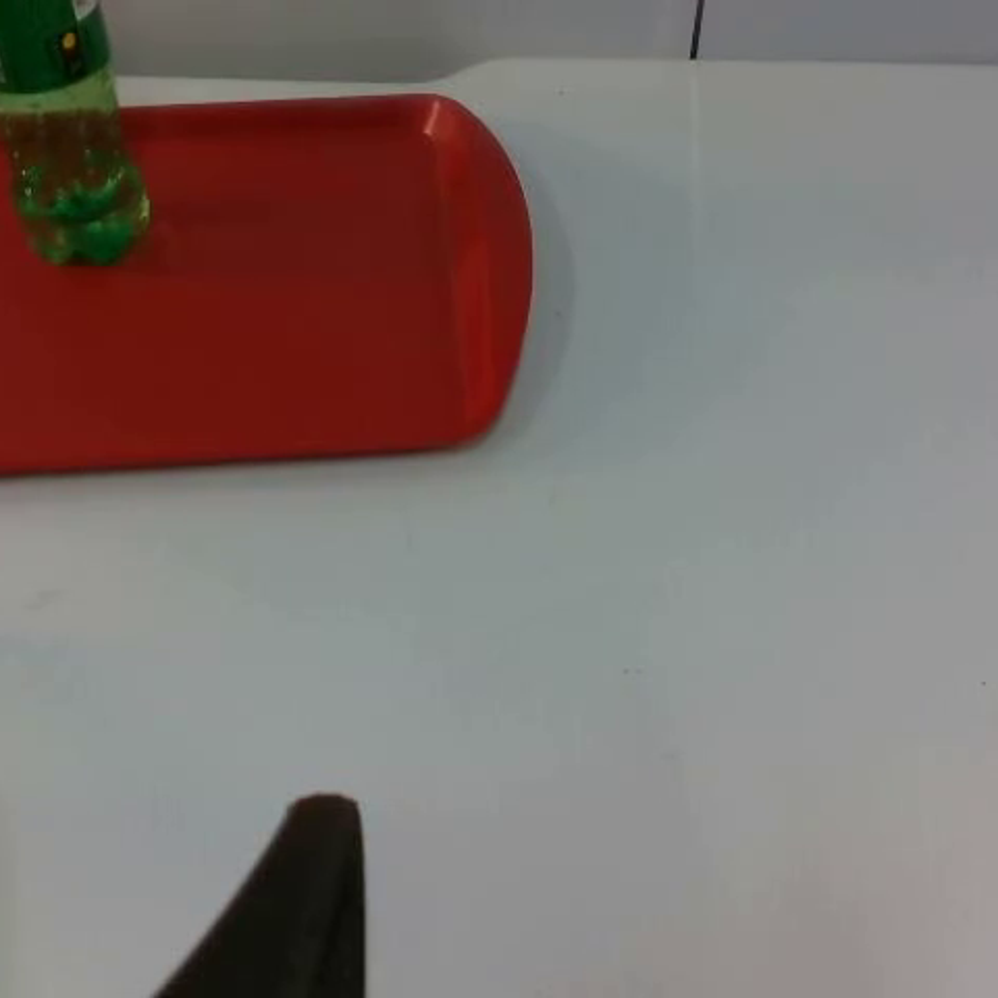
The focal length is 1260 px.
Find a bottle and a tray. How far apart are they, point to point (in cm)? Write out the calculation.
Bottle: at (38, 53), depth ≈ 52.9 cm
Tray: at (321, 296), depth ≈ 59.7 cm
Difference across the image ≈ 14.1 cm
Depth difference = 59.7 − 52.9 = 6.8 cm
Straight-line distance = √(difference across the image² + depth difference²) = √(14.1² + 6.8²) = 15.7 cm
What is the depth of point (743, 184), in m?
0.644
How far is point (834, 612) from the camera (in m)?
0.474
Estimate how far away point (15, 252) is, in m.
0.625
